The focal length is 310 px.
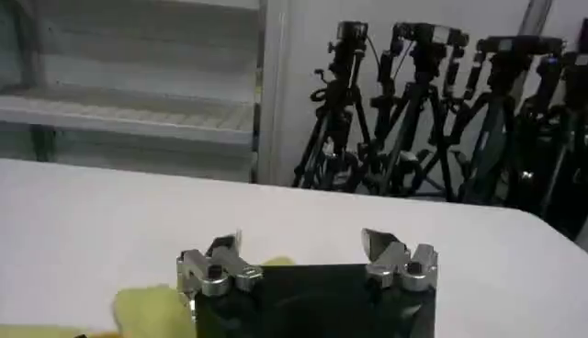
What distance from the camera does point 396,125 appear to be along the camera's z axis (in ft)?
3.481

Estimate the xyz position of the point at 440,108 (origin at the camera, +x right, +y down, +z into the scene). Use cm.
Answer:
(50.7, -23.4, 107.5)

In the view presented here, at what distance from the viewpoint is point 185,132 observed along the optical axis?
2.874 ft

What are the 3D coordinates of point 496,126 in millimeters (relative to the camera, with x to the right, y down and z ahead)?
(677, -165, 1026)

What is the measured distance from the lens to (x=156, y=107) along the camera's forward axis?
103.7 cm

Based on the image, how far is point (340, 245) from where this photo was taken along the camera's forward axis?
33.2cm

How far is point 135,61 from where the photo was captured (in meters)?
1.181

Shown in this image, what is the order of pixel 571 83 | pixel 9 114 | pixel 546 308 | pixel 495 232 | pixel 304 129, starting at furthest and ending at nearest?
1. pixel 304 129
2. pixel 571 83
3. pixel 9 114
4. pixel 495 232
5. pixel 546 308

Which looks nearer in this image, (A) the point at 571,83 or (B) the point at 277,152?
(A) the point at 571,83

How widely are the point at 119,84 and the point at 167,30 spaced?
0.296m

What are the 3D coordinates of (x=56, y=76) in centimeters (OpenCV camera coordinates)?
(-96.1, -39.1, 119.8)

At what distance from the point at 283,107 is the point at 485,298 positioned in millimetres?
1234

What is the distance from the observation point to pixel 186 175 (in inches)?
51.85

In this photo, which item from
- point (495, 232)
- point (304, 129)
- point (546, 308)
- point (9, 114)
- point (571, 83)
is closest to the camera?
point (546, 308)

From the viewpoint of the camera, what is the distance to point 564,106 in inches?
40.78

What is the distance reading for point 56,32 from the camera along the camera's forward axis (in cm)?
114.0

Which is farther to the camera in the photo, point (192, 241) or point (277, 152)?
point (277, 152)

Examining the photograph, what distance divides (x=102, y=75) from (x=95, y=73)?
0.092 feet

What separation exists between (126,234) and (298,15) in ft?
4.091

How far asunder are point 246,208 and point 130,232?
0.131m

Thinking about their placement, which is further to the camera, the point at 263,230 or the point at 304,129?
the point at 304,129

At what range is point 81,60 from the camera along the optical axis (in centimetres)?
117.7

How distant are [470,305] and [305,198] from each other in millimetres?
224
